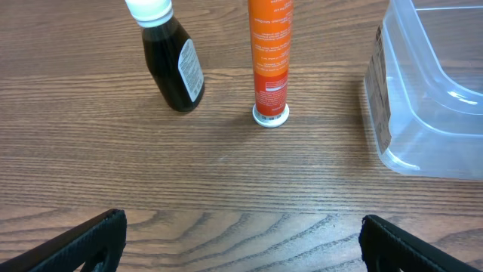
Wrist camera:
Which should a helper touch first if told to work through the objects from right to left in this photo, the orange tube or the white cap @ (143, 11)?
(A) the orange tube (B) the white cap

A

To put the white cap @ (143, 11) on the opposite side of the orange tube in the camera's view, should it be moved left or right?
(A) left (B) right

B

